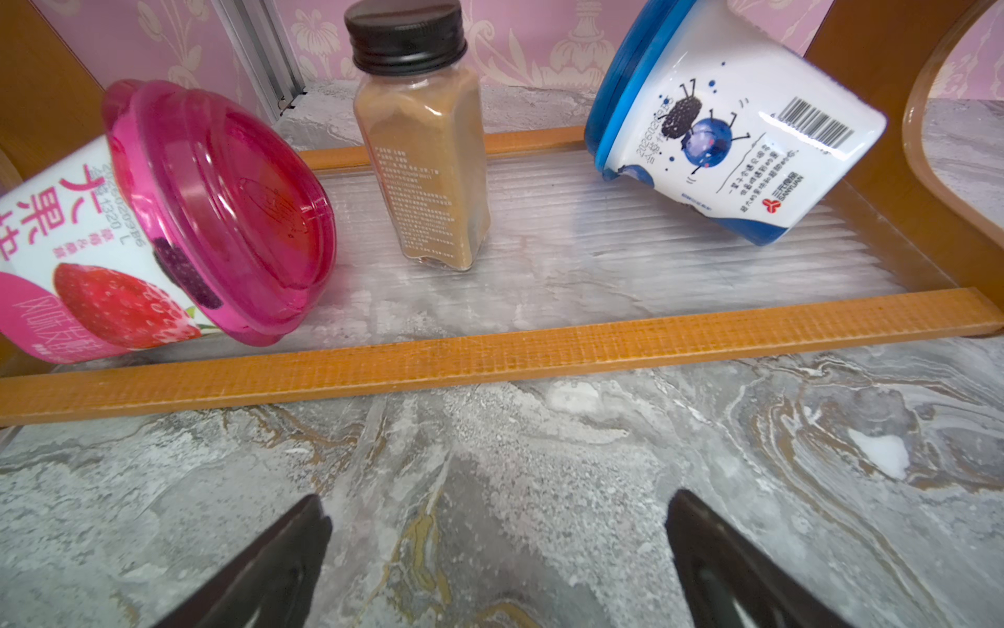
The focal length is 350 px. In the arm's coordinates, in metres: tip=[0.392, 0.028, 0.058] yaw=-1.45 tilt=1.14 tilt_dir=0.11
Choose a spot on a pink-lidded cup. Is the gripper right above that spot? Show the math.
Pink-lidded cup: at (169, 238)
Where the gripper would land: (497, 535)
Gap right in the picture ~ -0.109 m
Gap up in the picture ~ 0.071 m
Picture right, in the arm's axes = (cos(yaw), sin(yaw)) = (cos(-1.45), sin(-1.45)) = (0.121, -0.993)
Picture up, in the arm's axes = (-sin(yaw), cos(yaw)) = (0.993, 0.121)
Move = gap right * picture right + gap up * picture up = -0.109 * (0.121, -0.993) + 0.071 * (0.993, 0.121) = (0.057, 0.117) m
Target = tip + move = (0.392, 0.028) + (0.057, 0.117) = (0.449, 0.145) m
Distance to move = sqrt(0.057**2 + 0.117**2) = 0.130 m
Lined up (within 0.02 m)? 0.130 >= 0.02, so no
